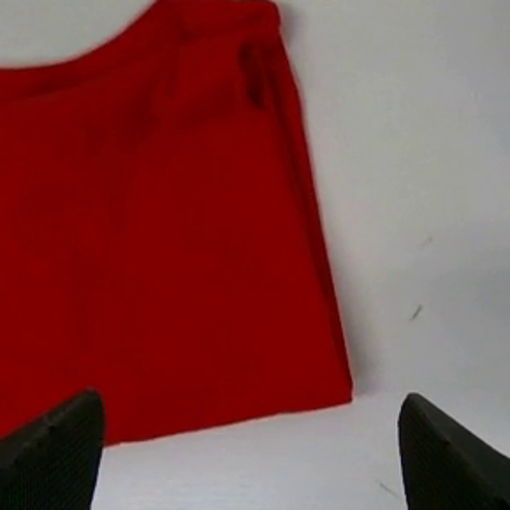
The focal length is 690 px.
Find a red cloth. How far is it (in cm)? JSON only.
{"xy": [94, 220], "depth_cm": 35.5}
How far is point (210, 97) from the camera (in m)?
0.334
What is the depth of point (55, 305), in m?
0.364
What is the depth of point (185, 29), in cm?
34.8
